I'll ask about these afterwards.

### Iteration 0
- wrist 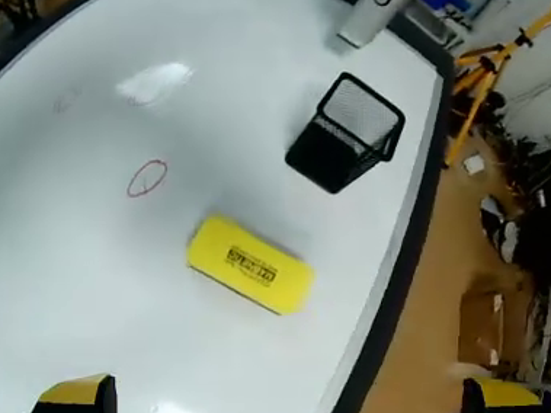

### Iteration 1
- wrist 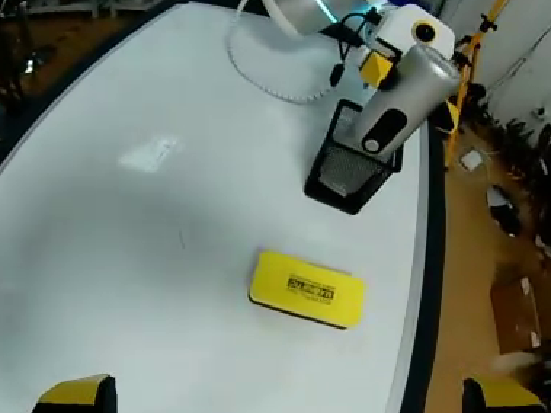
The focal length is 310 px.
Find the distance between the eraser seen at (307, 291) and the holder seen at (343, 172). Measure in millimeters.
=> 127
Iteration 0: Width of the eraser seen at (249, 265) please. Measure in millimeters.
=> 51
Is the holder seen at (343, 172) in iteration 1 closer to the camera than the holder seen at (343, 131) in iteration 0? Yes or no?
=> no
